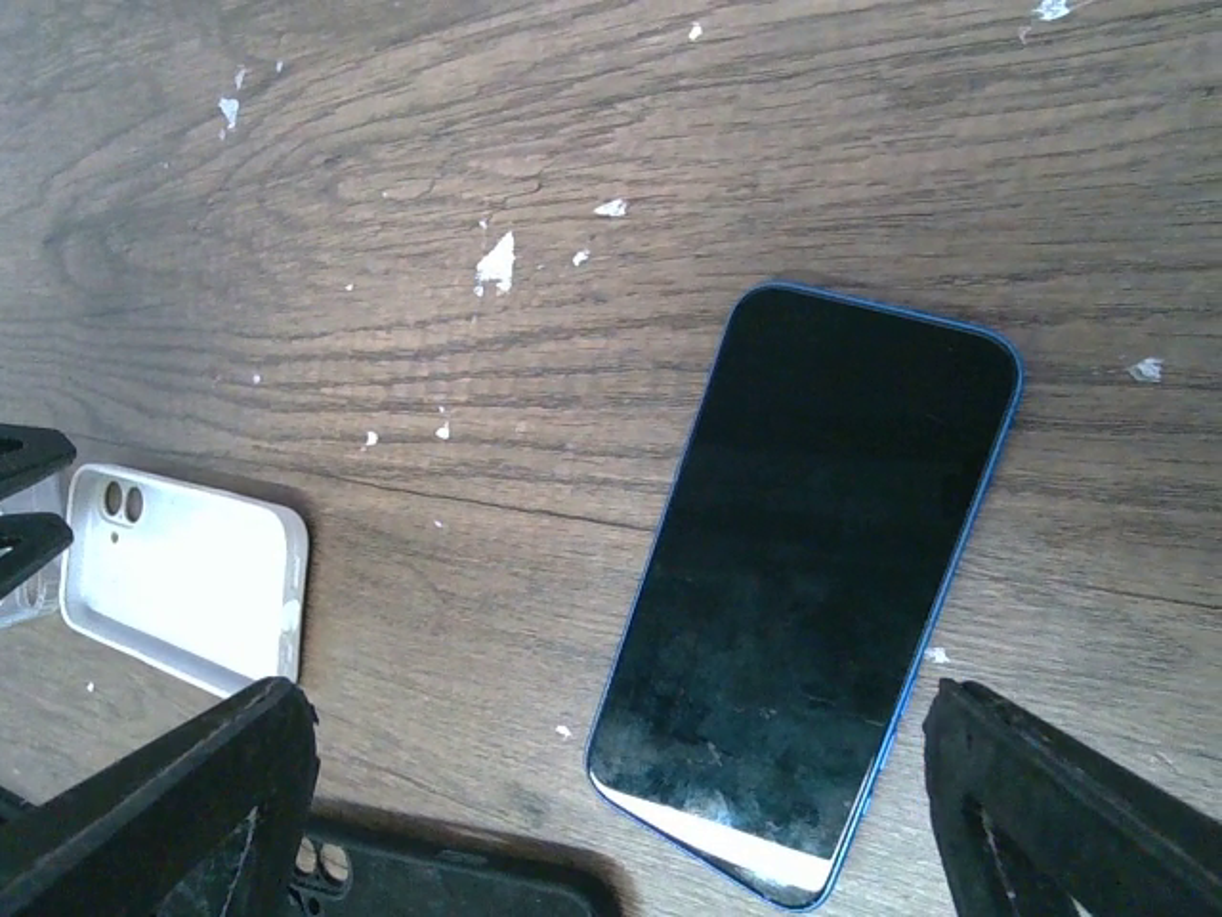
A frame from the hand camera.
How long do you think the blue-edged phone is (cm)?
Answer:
Approximately 14.5 cm
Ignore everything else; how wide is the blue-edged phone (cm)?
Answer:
Approximately 7.0 cm
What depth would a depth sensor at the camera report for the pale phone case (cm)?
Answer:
Approximately 30.7 cm
